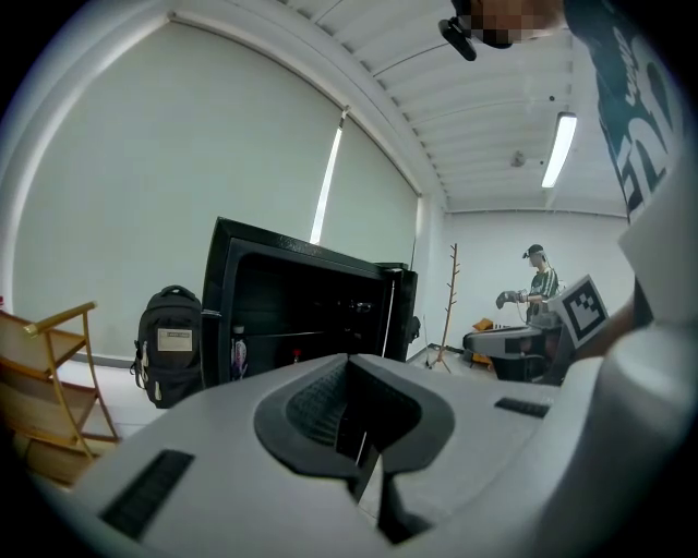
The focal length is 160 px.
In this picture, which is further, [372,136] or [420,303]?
[420,303]

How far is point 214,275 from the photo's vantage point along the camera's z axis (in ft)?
0.51

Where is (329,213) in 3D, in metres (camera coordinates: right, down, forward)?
(-0.148, -0.478, 1.192)

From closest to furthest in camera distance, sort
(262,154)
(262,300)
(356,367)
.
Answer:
(356,367)
(262,300)
(262,154)

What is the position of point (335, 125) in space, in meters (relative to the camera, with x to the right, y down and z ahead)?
(-0.124, -1.316, 1.137)

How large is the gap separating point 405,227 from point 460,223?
1.67 metres

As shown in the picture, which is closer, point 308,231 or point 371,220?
point 308,231

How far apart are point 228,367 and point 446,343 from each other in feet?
11.36

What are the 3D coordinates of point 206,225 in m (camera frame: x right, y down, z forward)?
(-0.692, -0.248, 0.630)

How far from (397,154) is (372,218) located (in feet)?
3.31

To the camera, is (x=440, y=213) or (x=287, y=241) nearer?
(x=287, y=241)

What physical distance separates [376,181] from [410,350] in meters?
2.14

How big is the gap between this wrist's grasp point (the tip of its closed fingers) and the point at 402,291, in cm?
29.2

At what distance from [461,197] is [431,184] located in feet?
3.34

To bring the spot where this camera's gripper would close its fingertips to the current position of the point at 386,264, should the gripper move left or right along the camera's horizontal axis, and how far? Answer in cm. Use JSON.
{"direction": "right", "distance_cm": 8.2}

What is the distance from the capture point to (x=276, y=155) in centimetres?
83.6

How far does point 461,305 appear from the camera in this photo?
8.776 ft

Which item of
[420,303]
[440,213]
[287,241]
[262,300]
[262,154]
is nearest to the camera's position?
[287,241]

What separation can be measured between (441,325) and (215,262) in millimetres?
3429

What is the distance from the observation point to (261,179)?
2.618 ft

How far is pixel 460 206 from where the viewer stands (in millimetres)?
2822

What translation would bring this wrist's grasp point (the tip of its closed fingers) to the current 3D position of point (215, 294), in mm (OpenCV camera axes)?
(-162, -32, 47)

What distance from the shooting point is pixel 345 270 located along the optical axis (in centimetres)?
30.0

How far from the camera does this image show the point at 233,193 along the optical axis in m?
0.70

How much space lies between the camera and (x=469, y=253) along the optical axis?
2708mm

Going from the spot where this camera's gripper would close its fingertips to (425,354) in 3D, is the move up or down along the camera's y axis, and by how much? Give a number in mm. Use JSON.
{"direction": "down", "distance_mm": 1271}

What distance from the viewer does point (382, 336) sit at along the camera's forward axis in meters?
0.39
